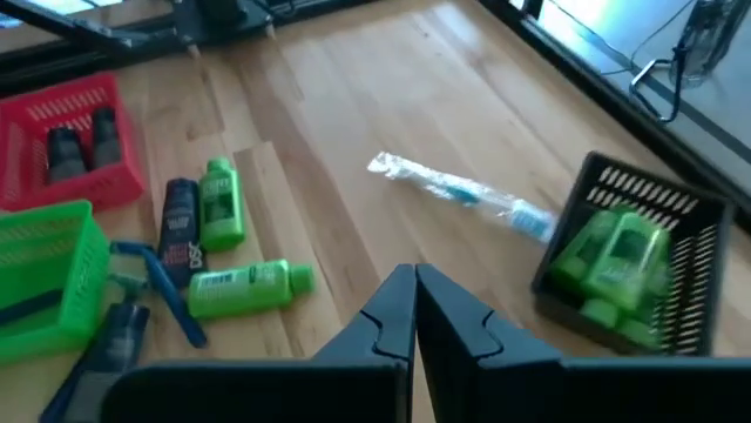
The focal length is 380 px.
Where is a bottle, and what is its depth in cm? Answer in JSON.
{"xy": [259, 287], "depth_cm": 30.0}
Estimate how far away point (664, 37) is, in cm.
192.7
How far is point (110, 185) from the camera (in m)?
0.35
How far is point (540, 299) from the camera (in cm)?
27.4
